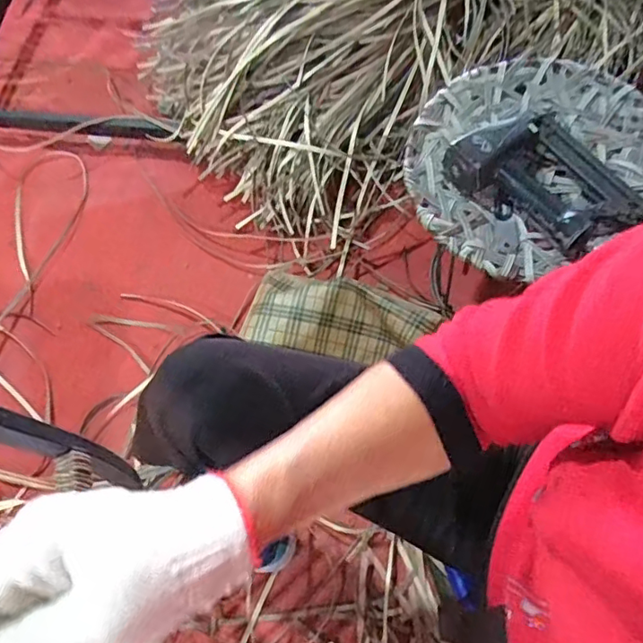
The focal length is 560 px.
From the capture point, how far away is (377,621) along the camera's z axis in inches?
30.67

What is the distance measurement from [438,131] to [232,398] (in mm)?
520

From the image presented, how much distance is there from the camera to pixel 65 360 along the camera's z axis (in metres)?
1.001

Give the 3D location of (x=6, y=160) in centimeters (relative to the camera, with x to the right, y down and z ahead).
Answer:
(-64.5, -33.0, 116.8)

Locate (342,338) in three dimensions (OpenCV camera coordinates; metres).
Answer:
(0.034, 0.028, 0.895)

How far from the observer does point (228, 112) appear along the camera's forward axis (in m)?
1.006

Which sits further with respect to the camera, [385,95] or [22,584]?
[385,95]

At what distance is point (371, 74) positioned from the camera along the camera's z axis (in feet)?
3.374

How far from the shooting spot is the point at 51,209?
1.126 meters

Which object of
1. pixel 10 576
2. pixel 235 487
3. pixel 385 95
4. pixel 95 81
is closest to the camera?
pixel 10 576

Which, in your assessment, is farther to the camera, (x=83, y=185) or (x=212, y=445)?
(x=83, y=185)

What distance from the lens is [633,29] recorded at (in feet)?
3.279

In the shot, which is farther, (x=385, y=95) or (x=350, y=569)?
(x=385, y=95)

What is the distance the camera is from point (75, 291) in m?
1.051

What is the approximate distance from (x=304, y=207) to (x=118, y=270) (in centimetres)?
37.0

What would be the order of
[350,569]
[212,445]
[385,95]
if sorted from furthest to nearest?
[385,95], [350,569], [212,445]

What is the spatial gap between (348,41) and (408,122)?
0.568ft

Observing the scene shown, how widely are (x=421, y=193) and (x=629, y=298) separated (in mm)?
536

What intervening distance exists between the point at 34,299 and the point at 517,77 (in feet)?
2.957

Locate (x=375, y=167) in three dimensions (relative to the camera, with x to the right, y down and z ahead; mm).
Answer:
(99, -279, 1020)

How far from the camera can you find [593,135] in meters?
0.758

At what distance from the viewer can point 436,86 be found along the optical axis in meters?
0.997

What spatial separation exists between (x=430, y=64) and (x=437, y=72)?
19 mm
